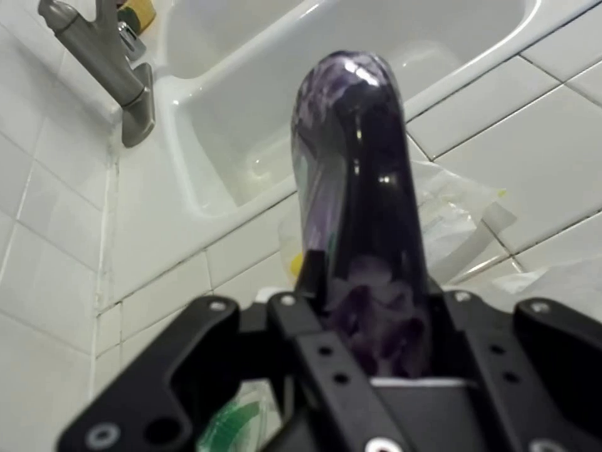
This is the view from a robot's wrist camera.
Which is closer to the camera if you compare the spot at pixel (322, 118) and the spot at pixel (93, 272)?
The nearer one is the spot at pixel (322, 118).
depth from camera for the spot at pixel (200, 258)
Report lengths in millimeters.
The depth is 470mm.
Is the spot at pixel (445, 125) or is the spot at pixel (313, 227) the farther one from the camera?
Probably the spot at pixel (445, 125).
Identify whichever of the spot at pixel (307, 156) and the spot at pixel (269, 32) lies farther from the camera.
The spot at pixel (269, 32) lies farther out.
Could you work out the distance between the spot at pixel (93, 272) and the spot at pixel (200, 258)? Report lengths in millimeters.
It comes to 154mm.
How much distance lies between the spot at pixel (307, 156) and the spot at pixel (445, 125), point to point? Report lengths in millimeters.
Just about 269mm.
